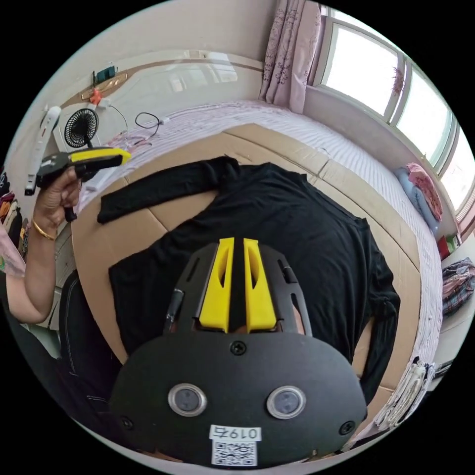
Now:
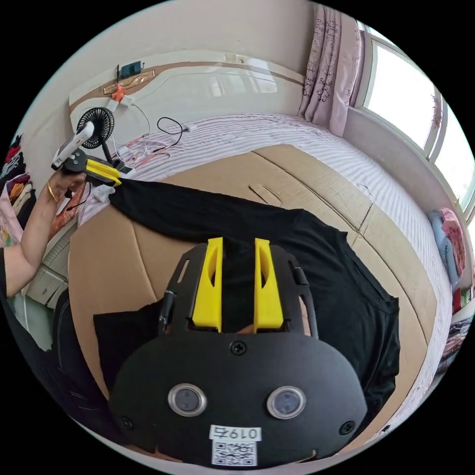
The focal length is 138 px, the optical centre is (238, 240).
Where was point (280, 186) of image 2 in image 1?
[248, 152]
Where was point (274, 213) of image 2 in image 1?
[247, 167]
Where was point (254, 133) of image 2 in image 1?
[221, 119]
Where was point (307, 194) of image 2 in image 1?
[271, 155]
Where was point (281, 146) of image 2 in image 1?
[246, 125]
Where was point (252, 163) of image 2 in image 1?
[223, 139]
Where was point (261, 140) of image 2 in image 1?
[228, 123]
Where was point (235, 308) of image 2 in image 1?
[231, 221]
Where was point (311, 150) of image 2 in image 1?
[273, 126]
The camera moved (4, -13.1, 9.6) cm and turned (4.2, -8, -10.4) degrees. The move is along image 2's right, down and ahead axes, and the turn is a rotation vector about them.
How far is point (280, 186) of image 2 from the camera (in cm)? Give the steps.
Same point in image 1: (248, 152)
Lens distortion: too large to triangulate
Depth ≈ 41.7 cm
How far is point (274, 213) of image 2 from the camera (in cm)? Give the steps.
Same point in image 1: (247, 167)
Lens distortion: too large to triangulate
Depth ≈ 33.8 cm
